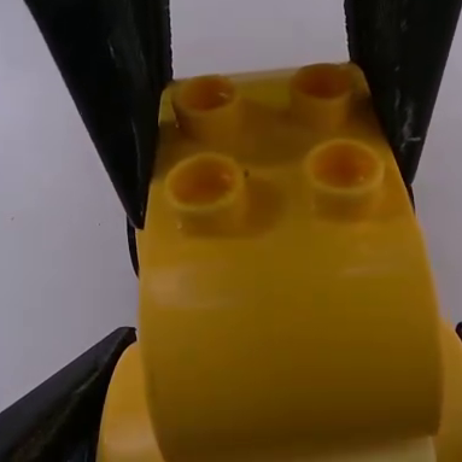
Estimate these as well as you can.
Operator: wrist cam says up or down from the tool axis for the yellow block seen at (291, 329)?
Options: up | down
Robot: up
